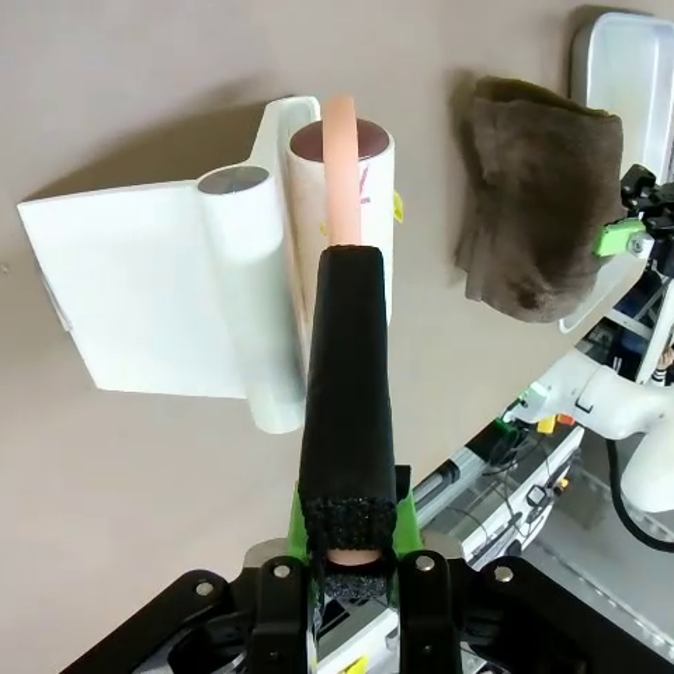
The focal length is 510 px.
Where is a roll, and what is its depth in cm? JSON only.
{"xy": [242, 204], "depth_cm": 14.3}
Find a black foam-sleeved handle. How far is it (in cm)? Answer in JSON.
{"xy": [347, 435], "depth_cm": 10.6}
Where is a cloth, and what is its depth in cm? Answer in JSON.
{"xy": [541, 153], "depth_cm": 27.7}
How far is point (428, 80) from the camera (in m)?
0.27
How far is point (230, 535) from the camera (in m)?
0.38
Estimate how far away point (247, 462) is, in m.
0.35
